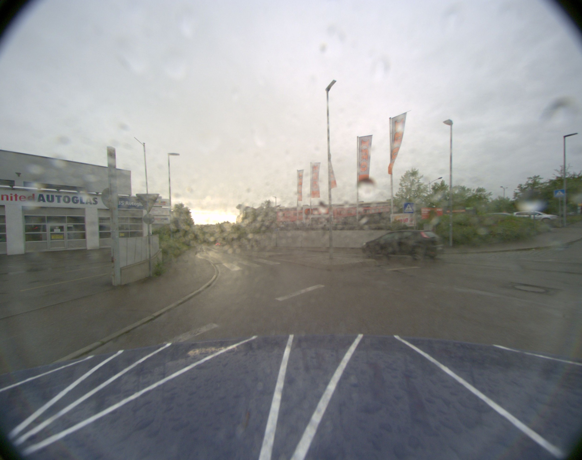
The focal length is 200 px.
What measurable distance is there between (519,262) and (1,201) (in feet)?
97.9

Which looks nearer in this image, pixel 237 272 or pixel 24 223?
pixel 237 272

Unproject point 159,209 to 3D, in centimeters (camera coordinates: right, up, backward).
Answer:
(-2203, 378, -3382)

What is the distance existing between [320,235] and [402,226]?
9867 millimetres

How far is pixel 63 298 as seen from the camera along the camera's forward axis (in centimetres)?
519

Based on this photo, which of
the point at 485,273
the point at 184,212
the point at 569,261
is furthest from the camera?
the point at 184,212

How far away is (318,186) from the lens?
1015 inches

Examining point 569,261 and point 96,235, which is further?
point 96,235

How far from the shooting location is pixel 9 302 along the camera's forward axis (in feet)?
16.3

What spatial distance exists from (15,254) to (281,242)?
83.2 ft

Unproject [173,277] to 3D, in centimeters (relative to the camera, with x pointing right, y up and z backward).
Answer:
(-504, -191, -869)

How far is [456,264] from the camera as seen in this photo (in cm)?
831

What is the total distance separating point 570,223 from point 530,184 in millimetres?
41142

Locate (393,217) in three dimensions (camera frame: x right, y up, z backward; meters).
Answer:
(7.85, 1.12, -15.76)

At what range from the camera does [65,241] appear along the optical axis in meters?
16.4

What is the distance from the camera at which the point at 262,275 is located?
27.6 feet

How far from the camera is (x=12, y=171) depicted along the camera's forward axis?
75.3 feet

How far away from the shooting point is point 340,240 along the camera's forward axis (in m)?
20.6

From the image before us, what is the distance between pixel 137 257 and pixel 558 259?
16708 millimetres

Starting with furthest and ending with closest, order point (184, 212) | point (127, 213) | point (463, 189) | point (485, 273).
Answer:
point (184, 212) → point (463, 189) → point (127, 213) → point (485, 273)

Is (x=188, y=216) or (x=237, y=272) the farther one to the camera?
(x=188, y=216)

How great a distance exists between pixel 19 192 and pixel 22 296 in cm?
1603

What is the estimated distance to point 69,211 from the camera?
16507mm
